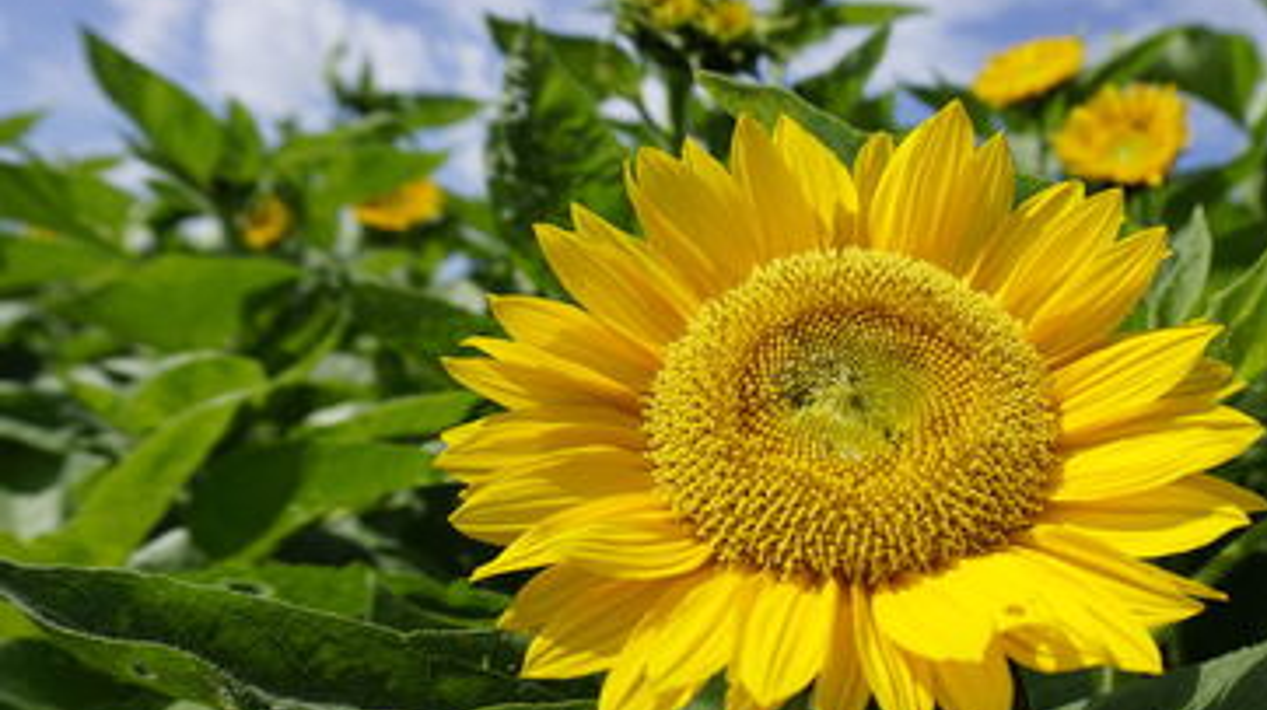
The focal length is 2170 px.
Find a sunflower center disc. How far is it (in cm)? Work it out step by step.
Pixel: (852, 421)
Endpoints: (645, 414), (1055, 424)
Size in pixels = sqrt((1055 - 645)**2 + (424 - 414)**2) = 410 px
Real size ~ 8.8 cm
Distance from the camera = focal length * real size / size in pixels = 2170 * 8.8 / 410 = 46.6 cm
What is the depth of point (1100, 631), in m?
0.413
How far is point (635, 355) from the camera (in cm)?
47.3
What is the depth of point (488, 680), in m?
0.449
